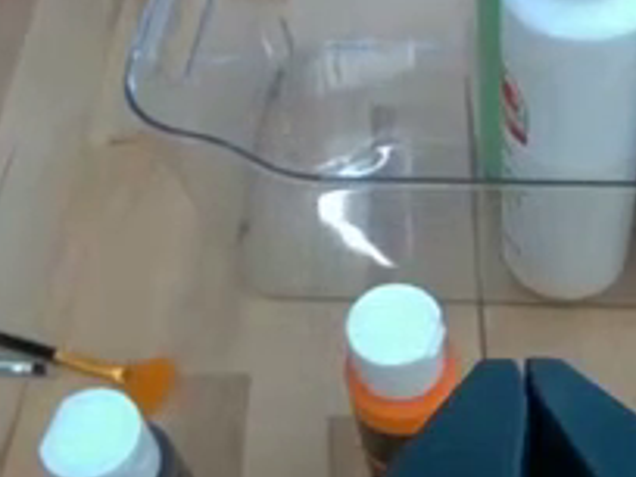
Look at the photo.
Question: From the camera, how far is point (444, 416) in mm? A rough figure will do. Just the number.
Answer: 89

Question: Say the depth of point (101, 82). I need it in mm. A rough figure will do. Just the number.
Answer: 504

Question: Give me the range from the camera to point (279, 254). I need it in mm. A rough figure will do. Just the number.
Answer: 395

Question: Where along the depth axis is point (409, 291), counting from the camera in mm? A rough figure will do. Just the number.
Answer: 285

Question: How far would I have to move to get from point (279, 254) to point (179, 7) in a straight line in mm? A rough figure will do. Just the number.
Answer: 101

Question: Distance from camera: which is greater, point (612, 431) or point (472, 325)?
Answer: point (472, 325)

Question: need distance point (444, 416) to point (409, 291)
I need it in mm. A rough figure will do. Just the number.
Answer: 197

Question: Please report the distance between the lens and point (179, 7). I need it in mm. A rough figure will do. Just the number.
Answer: 391

